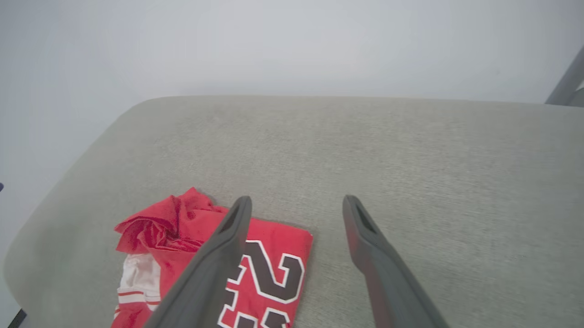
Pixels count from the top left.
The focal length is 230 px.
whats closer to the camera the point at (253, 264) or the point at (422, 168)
The point at (253, 264) sits closer.

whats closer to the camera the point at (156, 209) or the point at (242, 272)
The point at (242, 272) sits closer.

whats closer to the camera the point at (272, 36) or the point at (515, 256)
The point at (515, 256) sits closer.

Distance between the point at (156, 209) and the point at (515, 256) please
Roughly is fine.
roughly 0.35 m

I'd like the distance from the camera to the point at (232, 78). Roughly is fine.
Estimated at 0.63 m.

